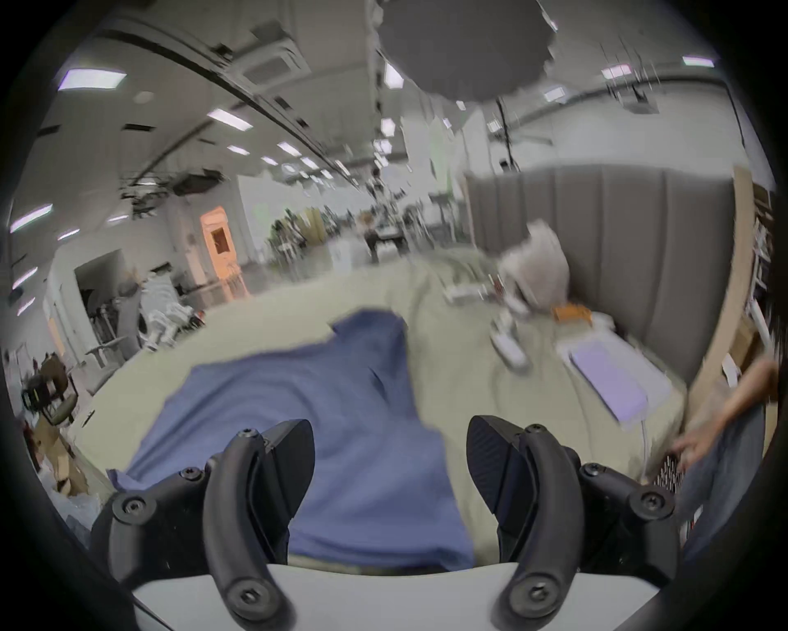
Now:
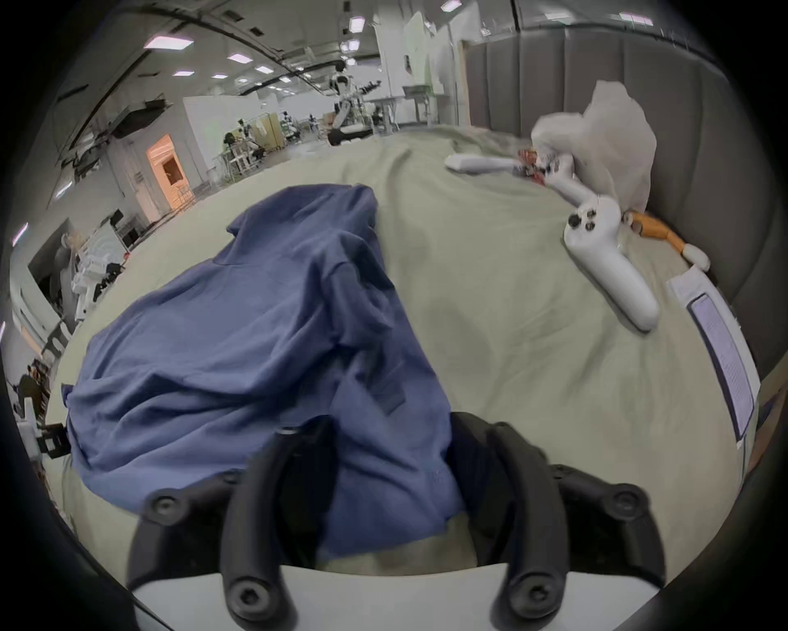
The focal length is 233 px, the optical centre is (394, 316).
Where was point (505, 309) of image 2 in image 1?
[451, 365]
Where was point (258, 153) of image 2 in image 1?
[302, 244]
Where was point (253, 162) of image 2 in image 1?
[299, 252]
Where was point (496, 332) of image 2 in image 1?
[445, 372]
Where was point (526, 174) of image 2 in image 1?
[491, 298]
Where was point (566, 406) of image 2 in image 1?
[465, 391]
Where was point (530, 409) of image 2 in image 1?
[452, 391]
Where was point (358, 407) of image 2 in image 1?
[400, 388]
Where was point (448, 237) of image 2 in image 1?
[436, 340]
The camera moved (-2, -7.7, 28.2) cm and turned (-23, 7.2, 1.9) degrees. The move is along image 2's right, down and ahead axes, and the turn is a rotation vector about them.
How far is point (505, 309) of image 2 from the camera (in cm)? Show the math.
Match in image 1: (451, 365)
Lens distortion: too large to triangulate
Depth by eye ≈ 13.7 cm
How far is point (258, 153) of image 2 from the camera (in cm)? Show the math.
Match in image 1: (302, 244)
Lens distortion: too large to triangulate
Depth by eye ≈ 460.7 cm
